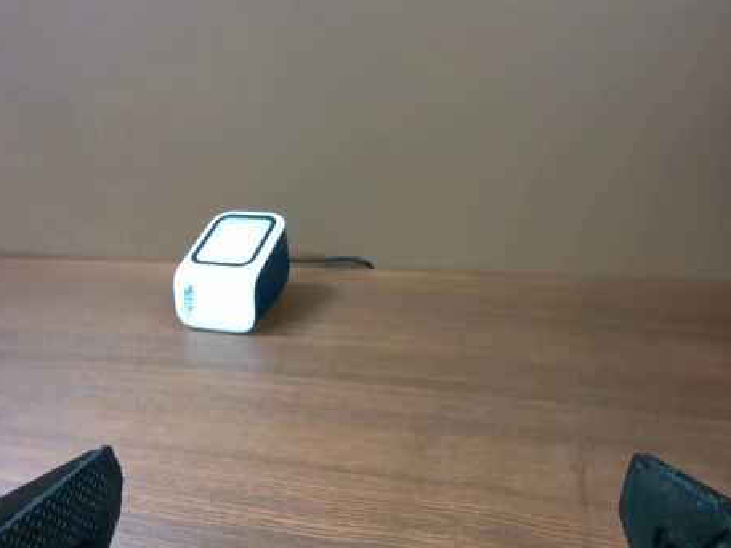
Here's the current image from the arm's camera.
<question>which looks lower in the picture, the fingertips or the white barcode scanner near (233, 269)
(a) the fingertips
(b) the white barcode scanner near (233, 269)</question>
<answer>a</answer>
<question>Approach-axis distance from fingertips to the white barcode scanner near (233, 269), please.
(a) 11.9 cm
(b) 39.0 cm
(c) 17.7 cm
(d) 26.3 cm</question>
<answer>b</answer>
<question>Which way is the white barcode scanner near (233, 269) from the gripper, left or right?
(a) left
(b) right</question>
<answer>a</answer>
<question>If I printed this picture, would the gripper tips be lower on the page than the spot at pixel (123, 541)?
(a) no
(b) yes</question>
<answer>a</answer>
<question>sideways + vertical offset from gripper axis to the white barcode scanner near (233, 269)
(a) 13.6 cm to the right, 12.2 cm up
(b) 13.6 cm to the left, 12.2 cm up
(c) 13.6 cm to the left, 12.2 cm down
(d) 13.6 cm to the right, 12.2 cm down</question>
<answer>c</answer>
